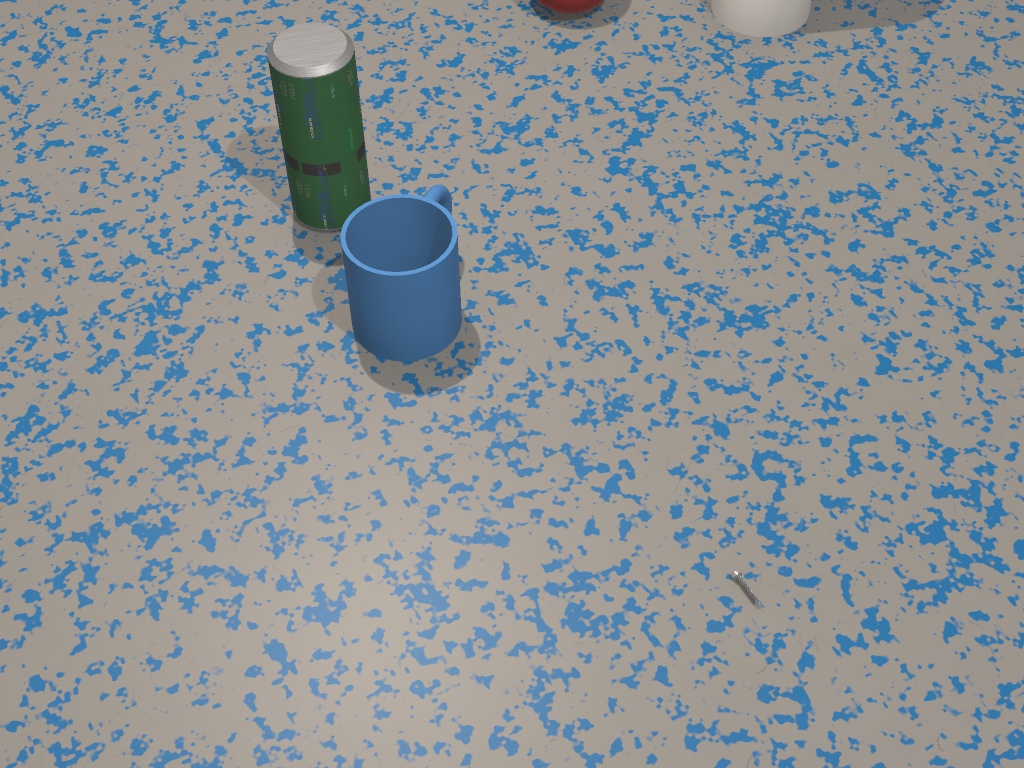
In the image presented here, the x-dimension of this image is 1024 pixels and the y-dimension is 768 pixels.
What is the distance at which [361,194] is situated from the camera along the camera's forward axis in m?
0.951

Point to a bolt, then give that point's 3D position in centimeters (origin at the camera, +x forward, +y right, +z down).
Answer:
(738,577), at (78.0, 12.3, 10.5)

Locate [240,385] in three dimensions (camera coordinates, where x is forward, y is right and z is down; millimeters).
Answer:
(877, -165, 1)

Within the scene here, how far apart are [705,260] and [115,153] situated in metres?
0.421

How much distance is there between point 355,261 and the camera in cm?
83.8

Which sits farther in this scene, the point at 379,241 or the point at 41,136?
the point at 41,136

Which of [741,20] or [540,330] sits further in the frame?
[741,20]

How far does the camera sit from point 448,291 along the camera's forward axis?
86.3 cm

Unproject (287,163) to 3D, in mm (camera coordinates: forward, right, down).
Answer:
(931, -145, -142)

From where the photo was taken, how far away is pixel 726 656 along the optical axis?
75.4 centimetres

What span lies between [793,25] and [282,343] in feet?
1.568

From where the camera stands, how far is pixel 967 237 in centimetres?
95.5

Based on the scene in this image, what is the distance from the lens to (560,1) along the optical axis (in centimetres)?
108.6

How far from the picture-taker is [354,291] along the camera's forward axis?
86.0cm

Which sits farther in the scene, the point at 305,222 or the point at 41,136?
the point at 41,136

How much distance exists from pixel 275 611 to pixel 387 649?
0.216ft

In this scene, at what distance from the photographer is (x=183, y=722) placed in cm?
73.2

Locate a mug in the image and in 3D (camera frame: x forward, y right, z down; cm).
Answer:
[405, 299], at (84.6, -6.3, -5.0)

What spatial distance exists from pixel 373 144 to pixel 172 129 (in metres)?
0.146
